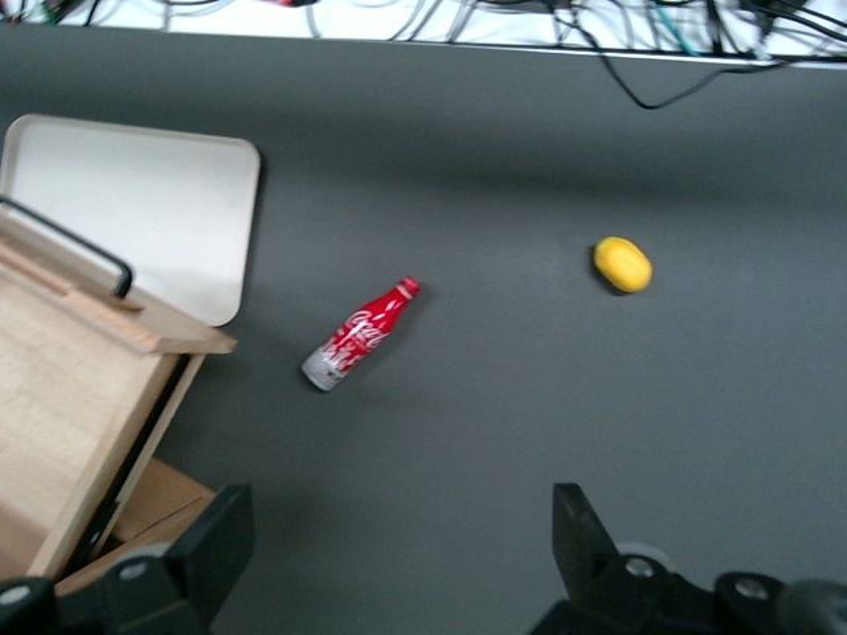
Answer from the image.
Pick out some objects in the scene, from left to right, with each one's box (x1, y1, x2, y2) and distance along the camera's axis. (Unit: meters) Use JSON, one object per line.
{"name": "white tray", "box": [0, 115, 259, 325], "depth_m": 0.732}
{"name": "wooden box", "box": [0, 204, 234, 579], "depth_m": 0.499}
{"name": "red Coca-Cola bottle", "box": [302, 276, 420, 392], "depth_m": 0.677}
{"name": "yellow lemon", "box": [593, 237, 652, 292], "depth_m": 0.678}

